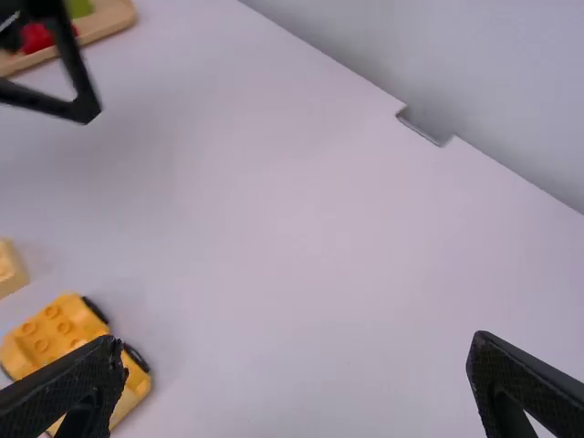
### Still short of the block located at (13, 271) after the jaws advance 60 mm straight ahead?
yes

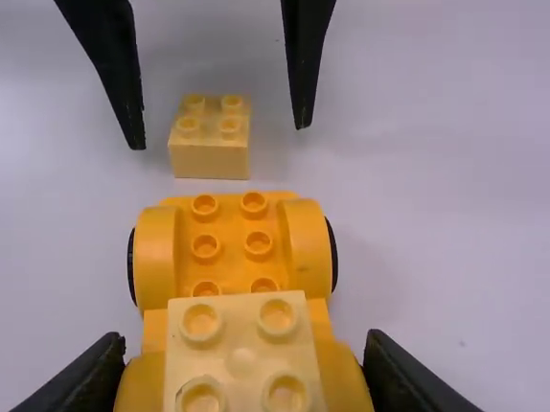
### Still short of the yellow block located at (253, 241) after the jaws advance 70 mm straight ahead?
no

